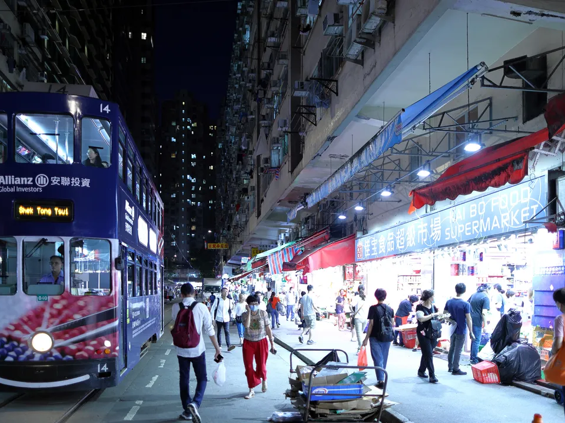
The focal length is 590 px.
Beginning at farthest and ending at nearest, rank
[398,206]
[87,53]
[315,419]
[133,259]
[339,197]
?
[87,53], [339,197], [398,206], [133,259], [315,419]

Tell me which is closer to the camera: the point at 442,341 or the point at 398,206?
the point at 442,341

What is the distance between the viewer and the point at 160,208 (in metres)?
18.5

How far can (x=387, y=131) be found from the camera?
9560 mm

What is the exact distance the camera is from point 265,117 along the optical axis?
1230 inches

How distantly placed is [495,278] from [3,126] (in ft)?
37.8

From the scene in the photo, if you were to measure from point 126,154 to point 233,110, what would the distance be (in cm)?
4620

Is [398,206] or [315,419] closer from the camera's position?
[315,419]

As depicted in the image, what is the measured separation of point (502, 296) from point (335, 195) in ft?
32.7

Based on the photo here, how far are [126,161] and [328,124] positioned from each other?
6804 millimetres

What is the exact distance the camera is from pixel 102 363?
8.72 metres

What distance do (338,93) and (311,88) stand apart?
8.56 ft

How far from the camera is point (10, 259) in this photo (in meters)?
8.75

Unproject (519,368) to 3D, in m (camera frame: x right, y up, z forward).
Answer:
(3.98, -2.64, 9.96)

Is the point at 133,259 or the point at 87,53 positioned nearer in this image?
the point at 133,259

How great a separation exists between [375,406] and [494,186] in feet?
14.2

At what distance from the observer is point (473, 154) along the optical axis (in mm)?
10171

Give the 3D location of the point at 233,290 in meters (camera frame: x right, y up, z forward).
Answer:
(-5.28, -8.50, 63.20)

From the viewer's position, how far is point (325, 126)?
1588 cm

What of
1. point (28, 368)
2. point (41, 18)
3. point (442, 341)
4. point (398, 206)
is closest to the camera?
point (28, 368)

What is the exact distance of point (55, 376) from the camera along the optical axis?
846cm

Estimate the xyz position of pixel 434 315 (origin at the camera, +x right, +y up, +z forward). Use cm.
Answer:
(269, -184, 1049)

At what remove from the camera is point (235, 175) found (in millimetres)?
54343
